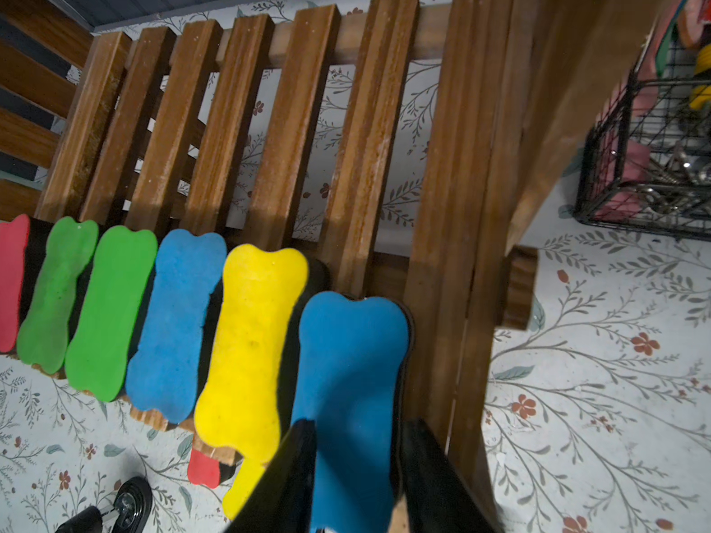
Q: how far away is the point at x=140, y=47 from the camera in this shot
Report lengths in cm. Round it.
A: 20
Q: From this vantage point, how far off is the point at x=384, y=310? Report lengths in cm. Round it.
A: 10
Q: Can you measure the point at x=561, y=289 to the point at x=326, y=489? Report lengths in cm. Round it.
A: 22
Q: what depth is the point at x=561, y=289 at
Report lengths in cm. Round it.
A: 23
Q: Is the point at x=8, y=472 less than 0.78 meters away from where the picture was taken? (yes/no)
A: Yes.
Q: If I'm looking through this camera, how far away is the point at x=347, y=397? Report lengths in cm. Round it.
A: 10
